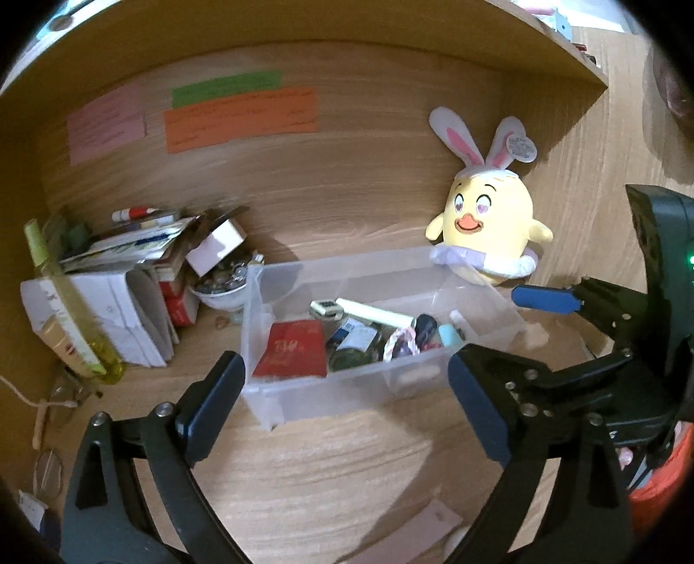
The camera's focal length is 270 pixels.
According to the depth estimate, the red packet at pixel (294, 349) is twenty-three centimetres from the camera.
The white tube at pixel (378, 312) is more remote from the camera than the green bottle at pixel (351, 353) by seven centimetres.
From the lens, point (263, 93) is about twenty-seven centimetres away.
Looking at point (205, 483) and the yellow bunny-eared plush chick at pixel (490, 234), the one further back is the yellow bunny-eared plush chick at pixel (490, 234).
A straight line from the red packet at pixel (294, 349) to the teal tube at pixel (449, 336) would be eighteen centimetres long.
